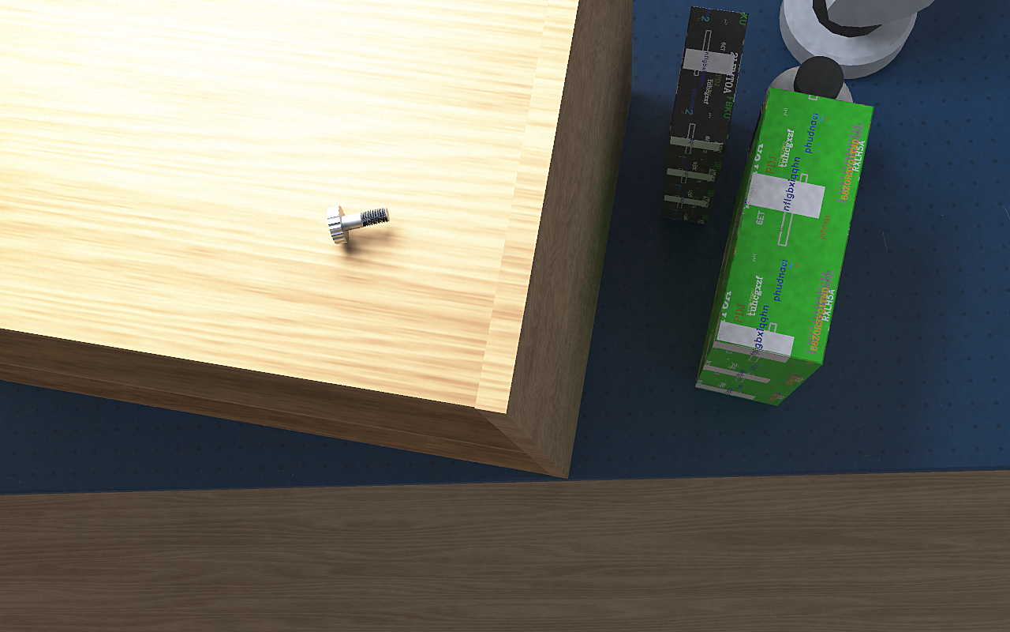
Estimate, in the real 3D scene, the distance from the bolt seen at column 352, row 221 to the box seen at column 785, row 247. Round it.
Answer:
Between the bolt seen at column 352, row 221 and the box seen at column 785, row 247, the distance is 0.33 meters.
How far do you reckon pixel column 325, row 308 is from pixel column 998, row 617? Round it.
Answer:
Measured in 3D, the distance from pixel column 325, row 308 to pixel column 998, row 617 is 1.32 meters.
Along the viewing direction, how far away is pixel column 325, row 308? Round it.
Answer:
Pixel column 325, row 308 lies at roughly 0.45 meters from the camera.
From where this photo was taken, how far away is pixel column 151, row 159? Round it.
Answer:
From the look of it, pixel column 151, row 159 is 0.47 meters from the camera.
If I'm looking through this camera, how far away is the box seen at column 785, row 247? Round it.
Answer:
The camera is separated from the box seen at column 785, row 247 by 0.69 meters.
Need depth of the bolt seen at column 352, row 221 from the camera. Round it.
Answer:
From the viewpoint of this photo, the bolt seen at column 352, row 221 is 0.45 meters away.
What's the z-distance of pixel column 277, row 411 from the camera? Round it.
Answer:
The camera sees pixel column 277, row 411 at a depth of 0.91 meters.
